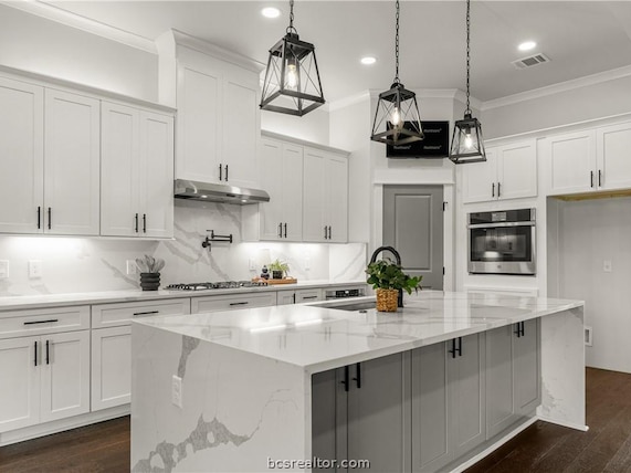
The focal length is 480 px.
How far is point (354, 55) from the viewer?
15.0 ft

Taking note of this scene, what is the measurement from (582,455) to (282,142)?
3735mm

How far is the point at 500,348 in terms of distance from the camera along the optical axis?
2.99 meters

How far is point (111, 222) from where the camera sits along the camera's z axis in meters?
3.68

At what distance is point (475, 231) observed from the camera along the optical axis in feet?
17.5

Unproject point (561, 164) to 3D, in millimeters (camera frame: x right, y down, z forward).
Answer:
(2427, -713, 4748)

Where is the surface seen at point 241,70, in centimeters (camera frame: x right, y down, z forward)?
(-70, -158, 459)

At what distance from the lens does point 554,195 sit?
4.80 m

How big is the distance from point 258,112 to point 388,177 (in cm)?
171

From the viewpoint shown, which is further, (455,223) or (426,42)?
(455,223)

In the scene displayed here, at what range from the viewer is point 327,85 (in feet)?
17.6

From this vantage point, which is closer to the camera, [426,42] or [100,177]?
[100,177]

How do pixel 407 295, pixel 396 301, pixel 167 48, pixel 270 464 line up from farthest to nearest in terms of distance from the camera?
1. pixel 167 48
2. pixel 407 295
3. pixel 396 301
4. pixel 270 464

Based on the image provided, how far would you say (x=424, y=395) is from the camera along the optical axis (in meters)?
2.35

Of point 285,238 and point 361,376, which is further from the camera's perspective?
point 285,238

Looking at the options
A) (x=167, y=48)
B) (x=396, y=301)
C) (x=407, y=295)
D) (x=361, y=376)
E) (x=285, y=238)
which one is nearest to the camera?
(x=361, y=376)

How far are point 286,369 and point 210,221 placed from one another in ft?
11.3

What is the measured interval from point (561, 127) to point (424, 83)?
148cm

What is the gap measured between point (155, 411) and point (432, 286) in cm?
399

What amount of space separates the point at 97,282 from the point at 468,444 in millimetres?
2978

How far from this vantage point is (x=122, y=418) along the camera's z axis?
3.53 metres

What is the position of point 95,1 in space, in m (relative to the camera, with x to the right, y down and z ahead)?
(-1.60, -1.71, 3.53)

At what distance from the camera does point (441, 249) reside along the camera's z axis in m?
5.53
